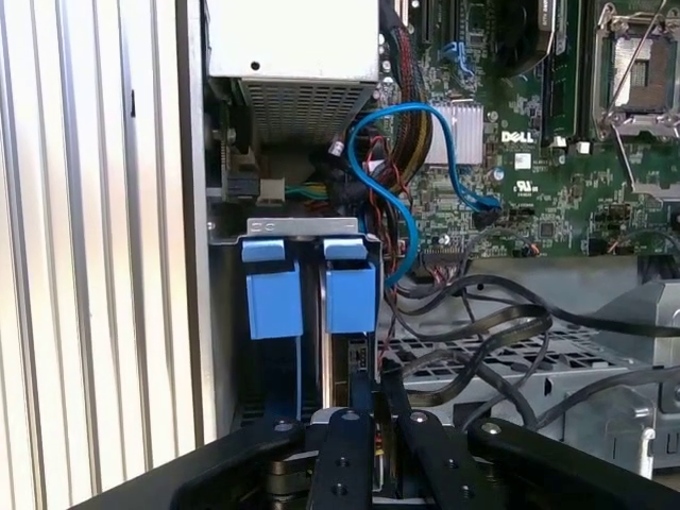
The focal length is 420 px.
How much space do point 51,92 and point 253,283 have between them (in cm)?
24.1

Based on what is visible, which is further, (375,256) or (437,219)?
(437,219)

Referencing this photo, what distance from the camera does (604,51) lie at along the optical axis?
32.0cm

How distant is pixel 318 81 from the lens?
0.507 ft

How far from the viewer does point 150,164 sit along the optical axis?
0.304 metres

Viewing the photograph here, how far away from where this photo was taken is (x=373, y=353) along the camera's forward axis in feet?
0.598

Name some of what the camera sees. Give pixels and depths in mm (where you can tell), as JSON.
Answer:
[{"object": "disk", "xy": [345, 340], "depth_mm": 178}, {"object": "thin blue cable", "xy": [449, 150]}]

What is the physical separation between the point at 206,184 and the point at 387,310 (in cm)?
19.3

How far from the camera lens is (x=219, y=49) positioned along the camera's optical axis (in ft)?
0.482

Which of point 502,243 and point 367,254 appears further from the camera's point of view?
point 502,243

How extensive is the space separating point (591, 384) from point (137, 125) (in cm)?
33.7

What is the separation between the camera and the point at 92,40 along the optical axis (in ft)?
0.953

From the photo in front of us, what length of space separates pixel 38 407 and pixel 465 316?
0.328m

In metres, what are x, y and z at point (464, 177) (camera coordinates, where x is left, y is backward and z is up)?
(-0.094, -0.314, 0.062)

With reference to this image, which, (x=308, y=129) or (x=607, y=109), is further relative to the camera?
(x=607, y=109)

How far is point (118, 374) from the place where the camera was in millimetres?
311

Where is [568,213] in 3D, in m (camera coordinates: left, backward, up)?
(-0.182, -0.331, 0.038)

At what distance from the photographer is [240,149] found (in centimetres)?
18.7
